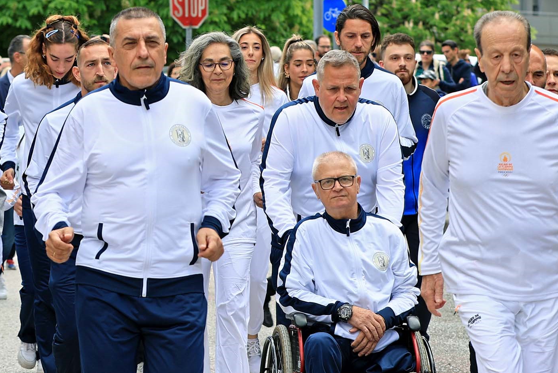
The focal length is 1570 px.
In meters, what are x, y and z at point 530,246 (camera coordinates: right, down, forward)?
(0.98, 0.23, 6.16)

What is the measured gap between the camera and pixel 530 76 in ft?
29.9

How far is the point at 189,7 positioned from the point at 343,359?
14.2m

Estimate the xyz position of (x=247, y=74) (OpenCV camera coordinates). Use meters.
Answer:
(-0.19, -0.67, 9.38)

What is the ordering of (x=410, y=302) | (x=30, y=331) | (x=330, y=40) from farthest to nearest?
(x=330, y=40) → (x=30, y=331) → (x=410, y=302)

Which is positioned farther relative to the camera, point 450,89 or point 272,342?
point 450,89

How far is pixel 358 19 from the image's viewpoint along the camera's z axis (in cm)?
962

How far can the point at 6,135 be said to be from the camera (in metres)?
10.1

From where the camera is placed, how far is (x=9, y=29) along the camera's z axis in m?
34.8

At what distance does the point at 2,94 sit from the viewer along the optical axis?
52.4ft

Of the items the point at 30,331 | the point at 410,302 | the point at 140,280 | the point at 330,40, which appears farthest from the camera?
the point at 330,40

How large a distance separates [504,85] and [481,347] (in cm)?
103

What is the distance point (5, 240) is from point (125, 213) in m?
8.00

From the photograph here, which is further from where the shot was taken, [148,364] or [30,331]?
[30,331]

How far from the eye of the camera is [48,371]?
30.6ft

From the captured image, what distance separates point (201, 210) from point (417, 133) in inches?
166

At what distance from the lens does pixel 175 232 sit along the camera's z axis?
608cm

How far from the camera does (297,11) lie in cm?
3565

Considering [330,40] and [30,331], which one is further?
[330,40]

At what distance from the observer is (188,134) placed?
6169mm

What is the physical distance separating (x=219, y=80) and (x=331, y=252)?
1.95 m

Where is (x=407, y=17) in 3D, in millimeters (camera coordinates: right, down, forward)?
(4628, -6066, 56924)

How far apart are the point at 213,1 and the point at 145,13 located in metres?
28.9
